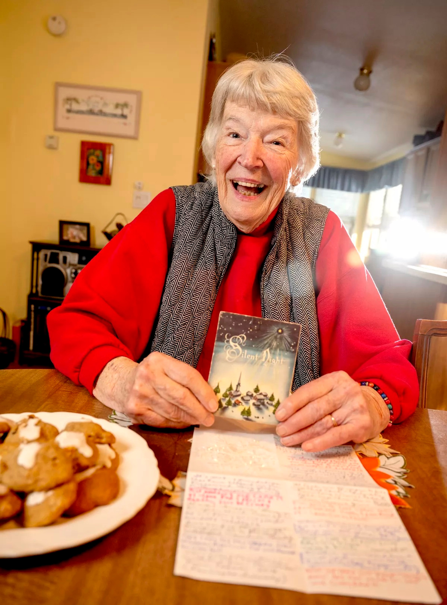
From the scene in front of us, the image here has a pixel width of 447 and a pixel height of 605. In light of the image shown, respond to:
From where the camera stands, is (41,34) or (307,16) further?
(307,16)

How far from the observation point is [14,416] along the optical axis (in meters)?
0.63

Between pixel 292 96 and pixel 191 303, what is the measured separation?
599 mm

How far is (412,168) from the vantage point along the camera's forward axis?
19.5 feet

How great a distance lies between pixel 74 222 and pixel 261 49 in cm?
285

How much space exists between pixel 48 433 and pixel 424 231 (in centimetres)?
366

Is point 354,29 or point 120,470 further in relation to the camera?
point 354,29

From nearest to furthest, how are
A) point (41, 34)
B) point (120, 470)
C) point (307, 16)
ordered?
point (120, 470) → point (41, 34) → point (307, 16)

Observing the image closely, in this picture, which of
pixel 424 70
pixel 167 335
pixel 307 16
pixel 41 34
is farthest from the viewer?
pixel 424 70

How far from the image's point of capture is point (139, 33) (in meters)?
2.90

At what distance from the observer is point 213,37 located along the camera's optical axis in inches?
131

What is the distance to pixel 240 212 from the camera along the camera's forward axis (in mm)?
1112

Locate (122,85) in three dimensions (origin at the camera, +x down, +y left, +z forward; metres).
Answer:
(-1.56, 0.72, 2.95)

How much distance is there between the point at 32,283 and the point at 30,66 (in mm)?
1549

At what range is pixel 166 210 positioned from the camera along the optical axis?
1158 mm

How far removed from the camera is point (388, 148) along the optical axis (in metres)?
7.82

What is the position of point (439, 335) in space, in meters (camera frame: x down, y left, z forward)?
(0.09, -0.57, 1.08)

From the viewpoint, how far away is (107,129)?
2998 mm

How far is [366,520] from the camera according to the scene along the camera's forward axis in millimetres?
524

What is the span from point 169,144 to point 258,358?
8.75 ft

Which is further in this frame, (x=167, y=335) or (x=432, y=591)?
(x=167, y=335)

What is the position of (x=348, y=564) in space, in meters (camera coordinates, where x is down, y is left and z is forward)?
(0.28, -0.14, 0.45)

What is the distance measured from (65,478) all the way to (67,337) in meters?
0.46
